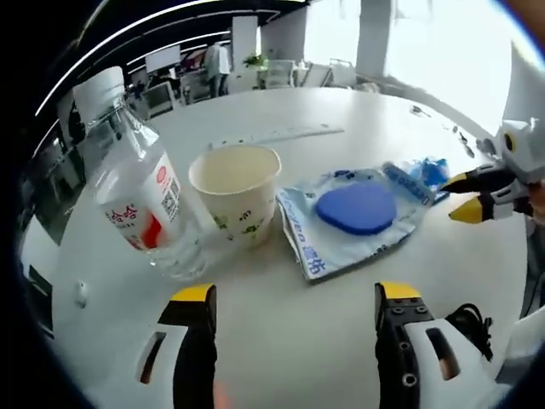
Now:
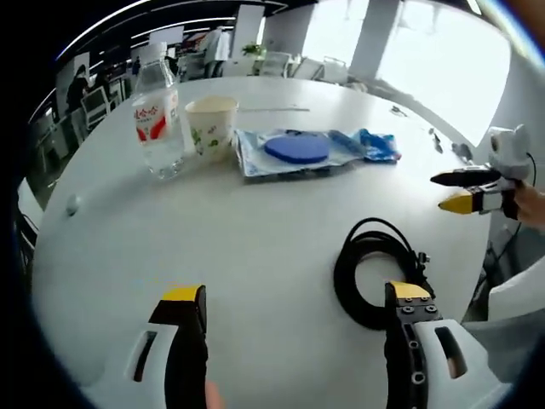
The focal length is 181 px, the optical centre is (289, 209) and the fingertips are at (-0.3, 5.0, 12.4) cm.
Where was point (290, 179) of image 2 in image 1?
[365, 264]
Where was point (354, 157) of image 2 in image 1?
[424, 207]
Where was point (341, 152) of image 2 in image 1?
[409, 202]
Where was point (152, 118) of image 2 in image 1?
[133, 222]
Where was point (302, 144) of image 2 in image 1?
[363, 199]
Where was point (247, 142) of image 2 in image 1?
[294, 207]
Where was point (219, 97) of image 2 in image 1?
[243, 149]
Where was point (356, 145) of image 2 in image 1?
[421, 187]
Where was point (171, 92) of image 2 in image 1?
[151, 170]
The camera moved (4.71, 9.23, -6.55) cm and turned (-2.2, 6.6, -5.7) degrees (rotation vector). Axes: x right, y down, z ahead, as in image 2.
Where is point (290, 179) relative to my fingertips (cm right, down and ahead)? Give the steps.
Same point in image 1: (365, 264)
Lens distortion: small
With the camera's turn undone = (365, 264) rotated by (2.2, -6.6, 5.7) degrees = (336, 260)
Disparity in y = 260 - 179 = 81 px
Pixels from centre = 260 - 209 = 51 px
Depth = (focal length × move down - pixels from centre × move ahead) / disparity = (181 × 9.23 - 51 × (-6.55)) / 81 = (1670.63 - (-334.05)) / 81 = 2004.68 / 81 = 24.7 cm
Right of the camera = (x - centre x) × depth / focal length = (290 - 289) × 24.7 / 181 = 0.1 cm
Down from the camera = (y - centre y) × depth / focal length = (179 - 209) × 24.7 / 181 = -4.1 cm
From the fingertips = (right, down, depth) - fingertips = (0.1, -4.1, 24.7) - (-0.3, 5.0, 12.4) = (0.4, -9.1, 12.3) cm
Between the fingers? no
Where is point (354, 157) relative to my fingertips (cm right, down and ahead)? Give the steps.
Same point in image 1: (424, 207)
Lens distortion: too large to triangulate
Depth ≈ 28.0 cm
Right of the camera ≈ 10.8 cm
Down from the camera ≈ -8.8 cm
From the fingertips = (right, down, depth) - fingertips = (10.8, -8.8, 28.0) - (-0.3, 5.0, 12.4) = (11.1, -13.8, 15.6) cm
Between the fingers? no
